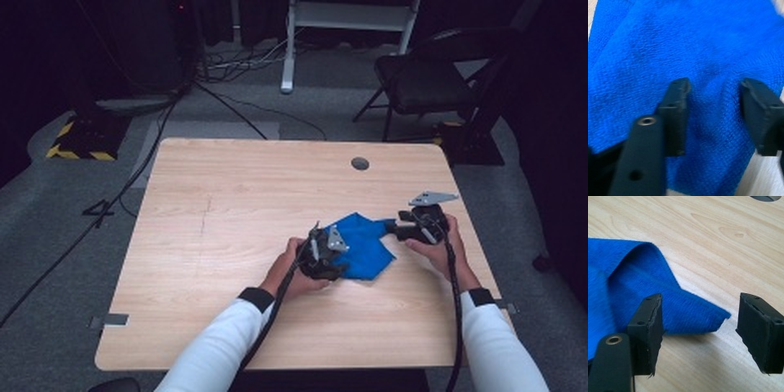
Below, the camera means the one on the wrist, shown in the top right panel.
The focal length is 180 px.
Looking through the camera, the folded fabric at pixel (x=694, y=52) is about 12.2cm away.
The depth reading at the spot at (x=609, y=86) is 10.4cm.
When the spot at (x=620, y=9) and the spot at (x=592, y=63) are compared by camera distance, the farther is the spot at (x=620, y=9).
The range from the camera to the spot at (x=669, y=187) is 9.0cm.
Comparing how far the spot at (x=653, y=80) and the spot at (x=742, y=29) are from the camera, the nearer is the spot at (x=653, y=80).
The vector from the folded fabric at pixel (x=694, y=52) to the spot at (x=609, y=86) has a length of 5.8cm.
